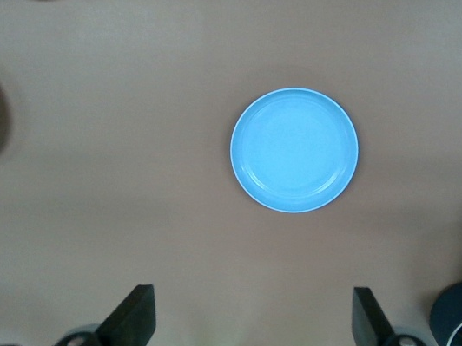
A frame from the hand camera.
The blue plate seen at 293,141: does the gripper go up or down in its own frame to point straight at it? Up.
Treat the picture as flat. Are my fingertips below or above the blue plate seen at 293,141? Below.
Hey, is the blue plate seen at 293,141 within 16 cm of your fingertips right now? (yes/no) No.
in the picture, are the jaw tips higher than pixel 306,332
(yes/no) Yes.
